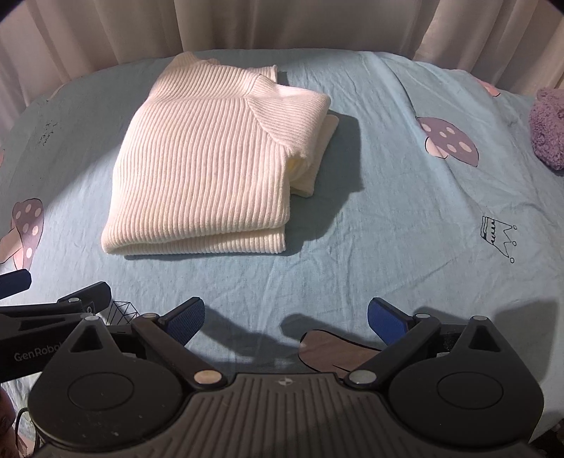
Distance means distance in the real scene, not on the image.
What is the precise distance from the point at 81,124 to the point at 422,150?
1.775 feet

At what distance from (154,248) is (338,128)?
9.46 inches

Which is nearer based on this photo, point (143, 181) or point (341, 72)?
point (143, 181)

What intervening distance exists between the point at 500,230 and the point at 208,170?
0.297m

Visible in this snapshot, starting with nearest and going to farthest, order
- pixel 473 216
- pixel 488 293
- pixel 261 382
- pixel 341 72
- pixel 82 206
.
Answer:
1. pixel 261 382
2. pixel 488 293
3. pixel 473 216
4. pixel 82 206
5. pixel 341 72

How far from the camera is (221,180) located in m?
0.211

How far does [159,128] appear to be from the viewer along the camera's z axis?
0.744ft

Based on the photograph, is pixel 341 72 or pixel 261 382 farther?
pixel 341 72

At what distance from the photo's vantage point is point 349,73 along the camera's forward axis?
34.6cm

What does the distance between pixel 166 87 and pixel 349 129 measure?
234mm

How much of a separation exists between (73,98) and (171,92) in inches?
14.70

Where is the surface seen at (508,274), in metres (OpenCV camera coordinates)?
(0.224, 0.034, 0.192)

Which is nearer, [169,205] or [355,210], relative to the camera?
[169,205]

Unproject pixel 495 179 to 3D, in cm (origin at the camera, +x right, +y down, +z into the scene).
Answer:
(26.1, -7.5, 24.3)

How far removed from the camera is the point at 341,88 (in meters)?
0.327

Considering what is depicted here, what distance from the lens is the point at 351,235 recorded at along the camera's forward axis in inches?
9.34

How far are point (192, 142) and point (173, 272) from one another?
0.394ft

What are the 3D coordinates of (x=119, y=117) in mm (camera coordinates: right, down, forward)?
(-263, -200, 339)

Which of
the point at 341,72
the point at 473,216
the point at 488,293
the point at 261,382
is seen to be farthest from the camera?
the point at 341,72

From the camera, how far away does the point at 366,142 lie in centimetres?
28.3

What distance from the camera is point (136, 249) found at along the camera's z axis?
22.2cm

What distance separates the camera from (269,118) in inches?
9.12

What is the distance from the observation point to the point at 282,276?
8.85 inches
